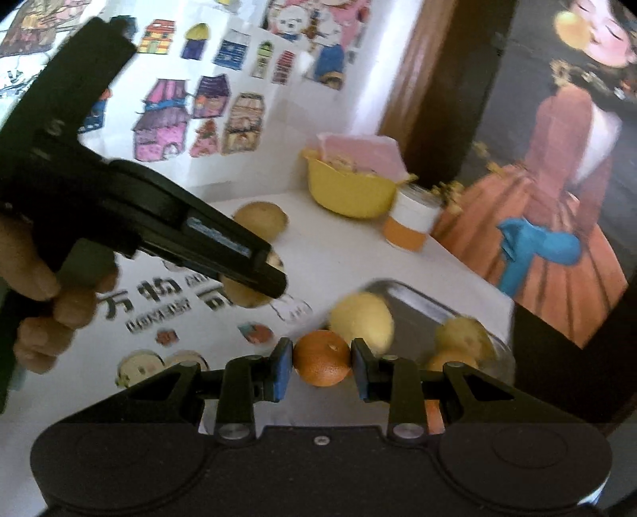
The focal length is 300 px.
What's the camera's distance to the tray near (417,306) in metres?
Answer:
0.367 m from the camera.
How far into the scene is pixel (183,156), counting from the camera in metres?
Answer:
0.357 m from the camera.
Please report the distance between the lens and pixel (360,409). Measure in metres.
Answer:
It's about 0.219 m away.
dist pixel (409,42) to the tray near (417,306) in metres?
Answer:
Straight line: 0.578 m.
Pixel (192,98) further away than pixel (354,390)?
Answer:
yes
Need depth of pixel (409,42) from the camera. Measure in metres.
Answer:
I'd say 0.493 m.
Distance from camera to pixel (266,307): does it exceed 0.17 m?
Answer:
yes
